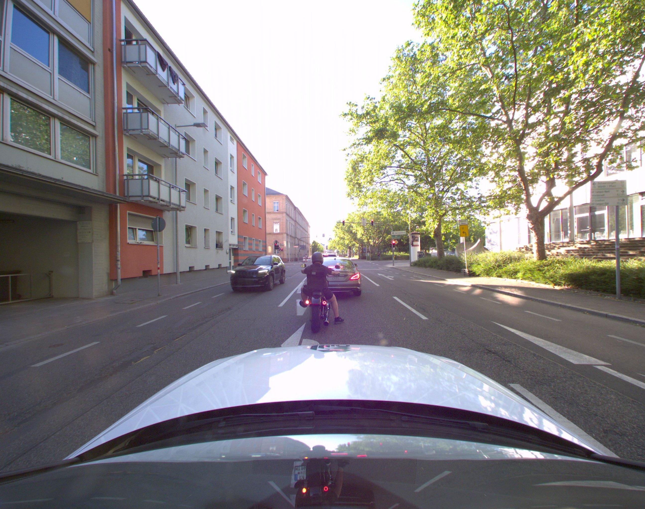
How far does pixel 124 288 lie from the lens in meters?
10.1

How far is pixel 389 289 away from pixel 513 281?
6.11 meters

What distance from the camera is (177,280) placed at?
1305 cm

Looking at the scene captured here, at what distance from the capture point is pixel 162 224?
31.8ft

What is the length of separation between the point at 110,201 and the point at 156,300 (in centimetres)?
392

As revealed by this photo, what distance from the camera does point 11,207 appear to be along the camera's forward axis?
23.1 feet

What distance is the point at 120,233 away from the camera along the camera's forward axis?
9.82 meters

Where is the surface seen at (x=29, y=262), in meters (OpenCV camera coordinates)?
(-11.15, 0.33, 9.06)

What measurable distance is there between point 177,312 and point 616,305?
12.1m

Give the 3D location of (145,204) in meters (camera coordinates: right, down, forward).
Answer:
(-8.25, -2.17, 10.96)

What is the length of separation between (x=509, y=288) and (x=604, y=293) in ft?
8.28

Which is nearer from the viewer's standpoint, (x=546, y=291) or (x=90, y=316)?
(x=90, y=316)

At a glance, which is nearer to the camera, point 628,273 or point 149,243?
point 628,273

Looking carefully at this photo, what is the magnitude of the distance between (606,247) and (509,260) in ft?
23.9

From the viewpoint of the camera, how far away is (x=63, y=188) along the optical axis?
716 cm

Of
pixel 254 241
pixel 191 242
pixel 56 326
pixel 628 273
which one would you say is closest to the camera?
pixel 56 326

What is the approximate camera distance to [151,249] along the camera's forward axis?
37.6 feet

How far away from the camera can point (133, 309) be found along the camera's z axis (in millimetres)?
7669

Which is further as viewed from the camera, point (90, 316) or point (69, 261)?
point (69, 261)

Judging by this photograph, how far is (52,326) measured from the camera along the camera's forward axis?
18.9ft

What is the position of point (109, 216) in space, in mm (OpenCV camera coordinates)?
(-8553, -1433, 9500)

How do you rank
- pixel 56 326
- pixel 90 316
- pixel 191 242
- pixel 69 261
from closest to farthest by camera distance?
pixel 56 326, pixel 90 316, pixel 69 261, pixel 191 242

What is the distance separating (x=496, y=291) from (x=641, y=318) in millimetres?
4488
